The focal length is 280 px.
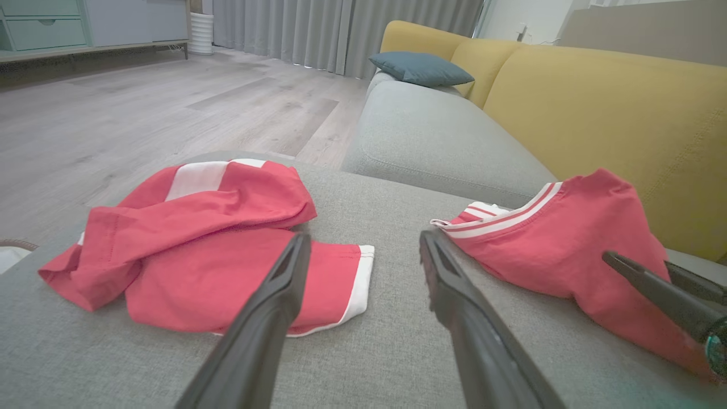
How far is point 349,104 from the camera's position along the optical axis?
226.8 cm

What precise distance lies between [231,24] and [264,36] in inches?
16.35

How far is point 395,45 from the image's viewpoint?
2.473 m

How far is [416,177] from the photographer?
597 mm

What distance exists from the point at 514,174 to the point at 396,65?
3.852 ft

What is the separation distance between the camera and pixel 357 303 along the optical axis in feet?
0.690

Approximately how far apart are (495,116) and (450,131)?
711mm

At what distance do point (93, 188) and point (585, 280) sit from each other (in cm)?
120.2

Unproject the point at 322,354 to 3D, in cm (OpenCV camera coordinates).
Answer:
(-2.8, 9.4, 18.9)

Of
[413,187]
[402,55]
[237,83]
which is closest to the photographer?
[413,187]

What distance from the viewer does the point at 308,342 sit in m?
0.193

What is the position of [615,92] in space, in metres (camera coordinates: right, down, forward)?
(0.620, -0.306, 0.654)

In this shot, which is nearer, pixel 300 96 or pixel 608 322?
pixel 608 322

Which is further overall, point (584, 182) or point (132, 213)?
point (584, 182)

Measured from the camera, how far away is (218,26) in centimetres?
322.3

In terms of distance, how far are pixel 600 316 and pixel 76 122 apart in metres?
1.767

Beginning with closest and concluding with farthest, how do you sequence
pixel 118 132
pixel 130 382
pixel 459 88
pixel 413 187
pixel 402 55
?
pixel 130 382 → pixel 413 187 → pixel 118 132 → pixel 402 55 → pixel 459 88

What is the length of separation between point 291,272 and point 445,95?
57.50 inches

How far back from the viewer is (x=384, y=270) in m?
0.259

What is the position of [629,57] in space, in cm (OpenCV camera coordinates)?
(70.4, -42.4, 69.2)

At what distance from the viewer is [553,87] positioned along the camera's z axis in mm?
910

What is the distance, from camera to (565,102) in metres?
0.827

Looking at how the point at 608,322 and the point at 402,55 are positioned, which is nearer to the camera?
the point at 608,322
